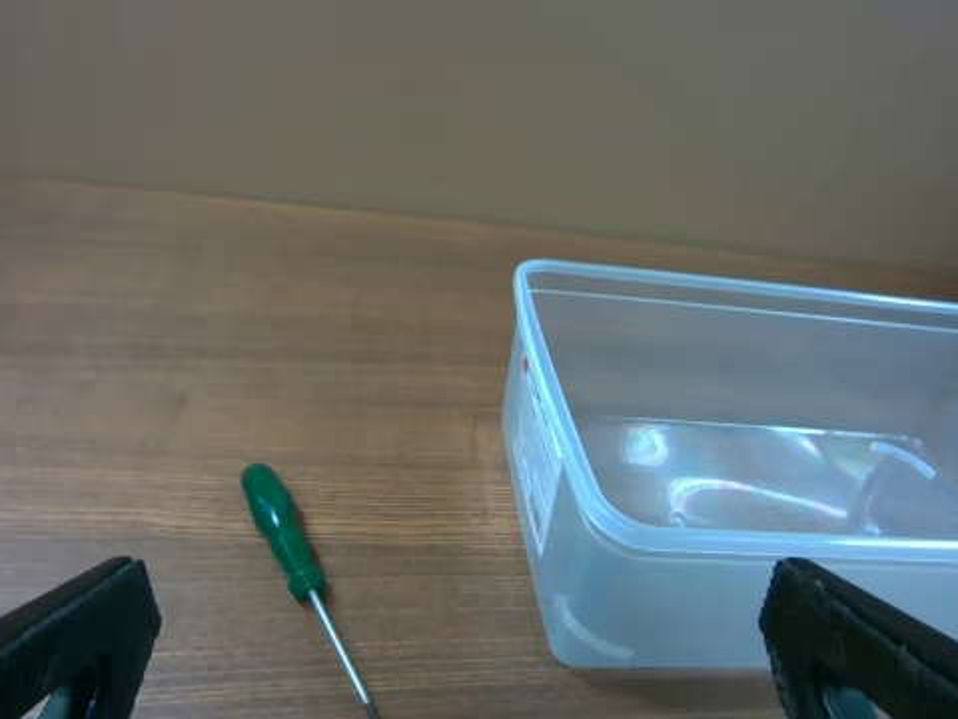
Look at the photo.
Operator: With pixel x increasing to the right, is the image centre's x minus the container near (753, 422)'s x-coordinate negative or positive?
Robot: Negative.
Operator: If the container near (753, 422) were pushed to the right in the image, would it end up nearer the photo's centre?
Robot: No.
